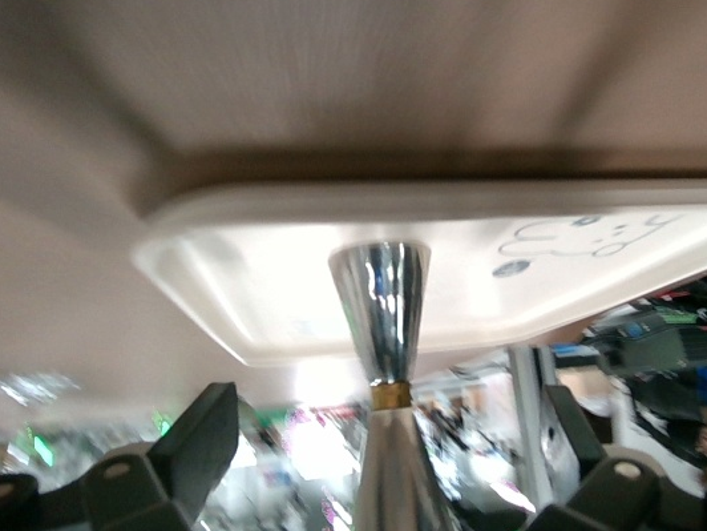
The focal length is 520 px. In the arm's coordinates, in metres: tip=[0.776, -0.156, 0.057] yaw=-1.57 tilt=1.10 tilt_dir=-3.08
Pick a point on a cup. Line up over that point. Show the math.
Cup: at (379, 309)
Spot straight below the gripper: (376, 301)
Error right in the picture ≈ 0.001 m
Error up in the picture ≈ -0.004 m
Picture right, in the arm's axes = (cos(yaw), sin(yaw)) = (cos(-1.57), sin(-1.57)) = (0.001, -1.000)
Picture up, in the arm's axes = (-sin(yaw), cos(yaw)) = (1.000, 0.001)
Move = error right × picture right + error up × picture up = 0.001 × (0.001, -1.000) + (-0.004) × (1.000, 0.001) = (-0.004, -0.001) m
New position = tip + move = (0.776, -0.156) + (-0.004, -0.001) = (0.772, -0.157) m
Distance to move = √((-0.004)² + (-0.001)²) = 0.004 m
Lined up already (within 0.02 m)? 0.004 < 0.02, so yes
